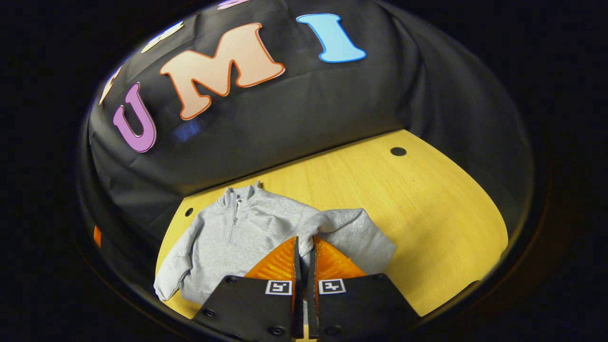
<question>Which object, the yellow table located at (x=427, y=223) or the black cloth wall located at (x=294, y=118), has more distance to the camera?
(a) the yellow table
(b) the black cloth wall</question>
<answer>(b)</answer>
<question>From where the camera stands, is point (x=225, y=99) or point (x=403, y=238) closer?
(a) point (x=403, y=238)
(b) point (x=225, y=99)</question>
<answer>(a)</answer>
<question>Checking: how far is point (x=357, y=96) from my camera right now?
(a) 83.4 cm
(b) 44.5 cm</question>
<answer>(b)</answer>
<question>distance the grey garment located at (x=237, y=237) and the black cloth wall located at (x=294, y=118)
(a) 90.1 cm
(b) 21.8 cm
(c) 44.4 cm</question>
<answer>(c)</answer>
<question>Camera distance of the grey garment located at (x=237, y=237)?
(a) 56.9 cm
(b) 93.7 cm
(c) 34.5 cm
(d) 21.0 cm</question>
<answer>(c)</answer>
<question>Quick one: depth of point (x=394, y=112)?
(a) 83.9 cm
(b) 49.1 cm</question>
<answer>(b)</answer>
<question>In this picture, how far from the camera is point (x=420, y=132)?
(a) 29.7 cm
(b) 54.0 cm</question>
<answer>(b)</answer>
